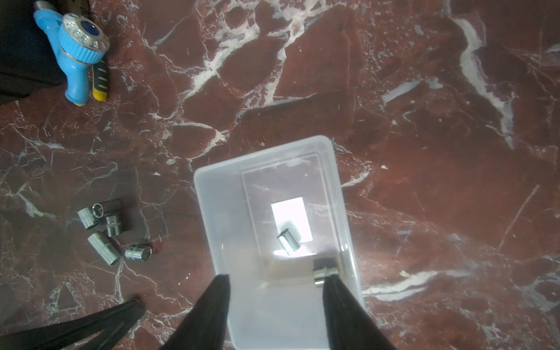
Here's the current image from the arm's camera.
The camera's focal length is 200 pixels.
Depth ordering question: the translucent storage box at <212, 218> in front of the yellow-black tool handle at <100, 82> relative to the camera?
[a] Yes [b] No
a
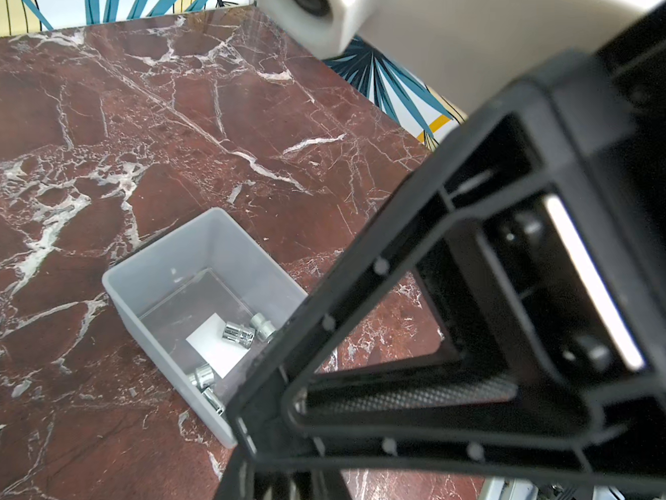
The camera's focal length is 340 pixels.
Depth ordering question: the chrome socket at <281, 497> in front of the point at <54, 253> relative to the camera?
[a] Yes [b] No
a
